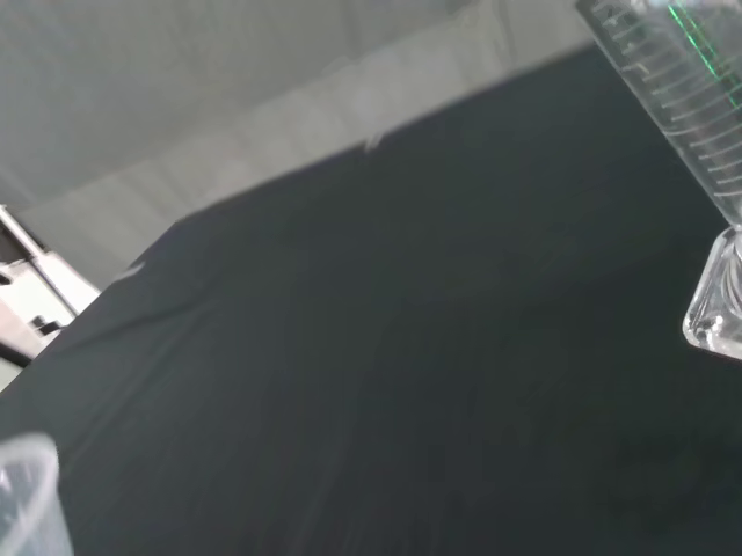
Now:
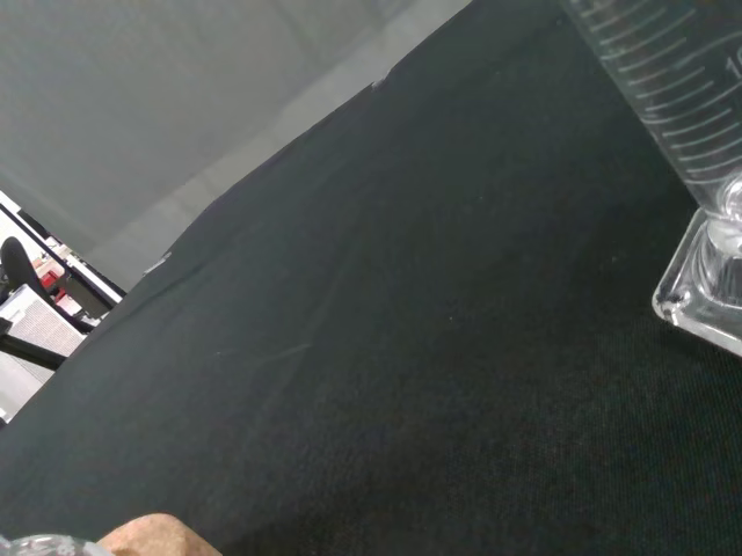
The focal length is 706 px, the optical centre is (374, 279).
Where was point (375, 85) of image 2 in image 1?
[367, 148]
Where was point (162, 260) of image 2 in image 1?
[133, 270]
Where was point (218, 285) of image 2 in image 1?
[212, 340]
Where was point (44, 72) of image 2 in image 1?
[11, 25]
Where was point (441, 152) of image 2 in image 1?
[447, 282]
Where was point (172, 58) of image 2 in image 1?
[147, 38]
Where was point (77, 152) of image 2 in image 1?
[29, 109]
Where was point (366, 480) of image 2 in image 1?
out of view
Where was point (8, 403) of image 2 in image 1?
out of view
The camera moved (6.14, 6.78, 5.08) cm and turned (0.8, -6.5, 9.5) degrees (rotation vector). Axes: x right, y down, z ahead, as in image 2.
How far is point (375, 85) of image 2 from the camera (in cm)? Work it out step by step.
In image 1: (367, 148)
Lens distortion: small
Without the rotation = (367, 148) rotated by (-0.8, 6.5, -9.5) degrees = (426, 154)
Disparity in y = 154 − 85 = 69 px
Pixels from centre = 154 − 279 = -125 px
Depth = (focal length × move down − pixels from centre × move ahead) / disparity = (706 × 6.78 − (-125) × 5.08) / 69 = (4786.68 − (-635)) / 69 = 5421.68 / 69 = 78.6 cm
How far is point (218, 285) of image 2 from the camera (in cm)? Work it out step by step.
In image 1: (212, 340)
Lens distortion: small
Without the rotation = (212, 340) rotated by (-0.8, 6.5, -9.5) degrees = (307, 368)
Disparity in x = 307 − 218 = 89 px
Pixels from centre = 307 − 374 = -67 px
Depth = (focal length × move right − pixels from centre × move ahead) / disparity = (706 × 6.14 − (-67) × 5.08) / 89 = (4334.84 − (-340.36)) / 89 = 4675.2 / 89 = 52.5 cm
